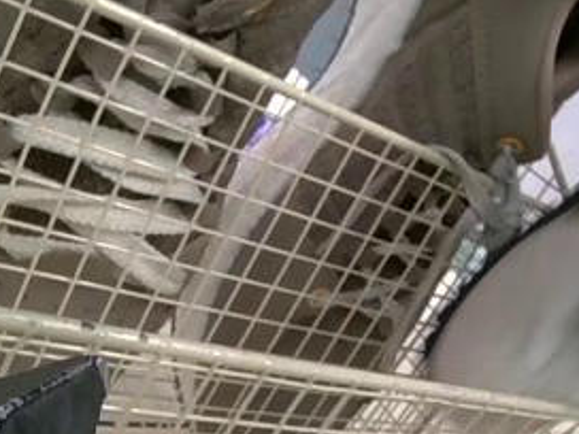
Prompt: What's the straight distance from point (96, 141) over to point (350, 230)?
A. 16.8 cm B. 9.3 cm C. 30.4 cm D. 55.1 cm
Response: B. 9.3 cm

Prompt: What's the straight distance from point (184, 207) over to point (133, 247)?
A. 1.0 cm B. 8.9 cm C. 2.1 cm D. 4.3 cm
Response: C. 2.1 cm

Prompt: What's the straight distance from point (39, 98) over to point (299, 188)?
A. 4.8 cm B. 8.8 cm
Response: B. 8.8 cm

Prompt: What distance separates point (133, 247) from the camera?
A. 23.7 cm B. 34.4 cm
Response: A. 23.7 cm

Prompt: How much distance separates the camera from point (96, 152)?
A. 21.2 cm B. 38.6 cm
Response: A. 21.2 cm

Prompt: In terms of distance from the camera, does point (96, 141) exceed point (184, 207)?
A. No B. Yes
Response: A. No

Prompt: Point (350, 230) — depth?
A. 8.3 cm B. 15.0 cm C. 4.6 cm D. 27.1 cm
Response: D. 27.1 cm

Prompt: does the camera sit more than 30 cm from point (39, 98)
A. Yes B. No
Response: B. No

